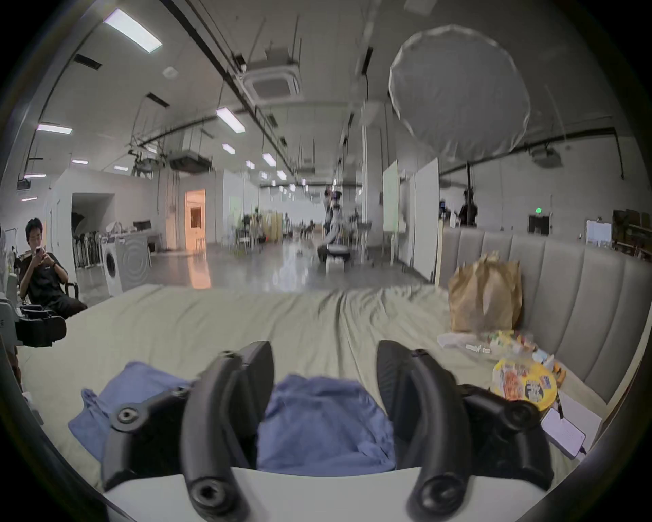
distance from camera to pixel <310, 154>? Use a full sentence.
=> The camera is separated from pixel <310, 154> by 6.976 metres.
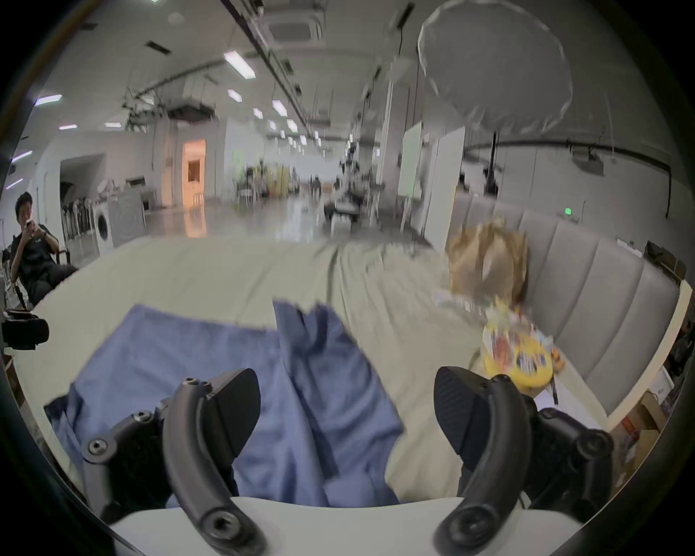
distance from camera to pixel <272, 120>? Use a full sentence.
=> The camera is separated from pixel <272, 120> by 5.524 metres.
